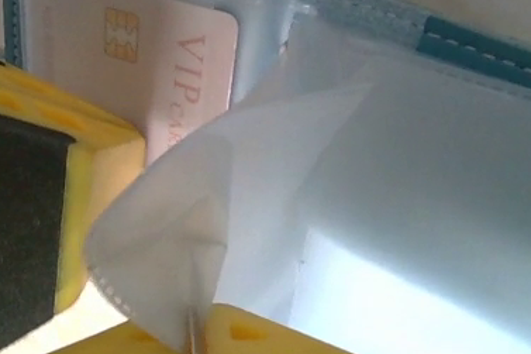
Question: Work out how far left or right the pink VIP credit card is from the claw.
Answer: Left: 1.1 cm.

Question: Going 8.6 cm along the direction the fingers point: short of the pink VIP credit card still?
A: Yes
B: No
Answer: B

